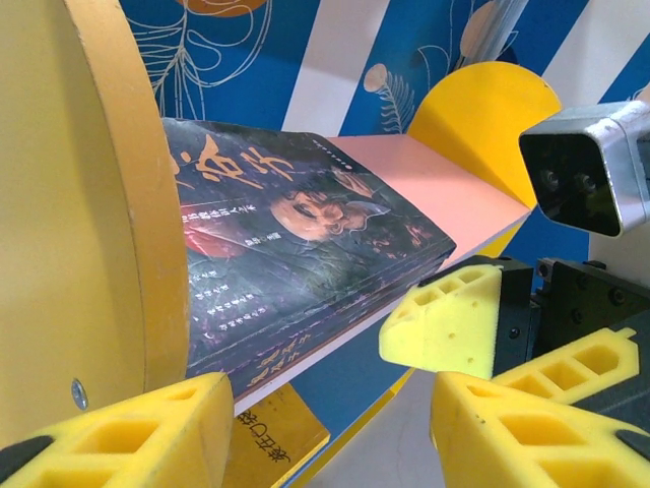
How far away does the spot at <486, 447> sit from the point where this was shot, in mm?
63 millimetres
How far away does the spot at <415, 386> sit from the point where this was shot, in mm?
744 millimetres
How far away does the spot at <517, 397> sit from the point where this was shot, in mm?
75 millimetres
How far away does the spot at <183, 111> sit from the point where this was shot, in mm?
529 millimetres
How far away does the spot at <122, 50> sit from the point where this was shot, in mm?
86 millimetres
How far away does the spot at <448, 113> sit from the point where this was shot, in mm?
530 millimetres
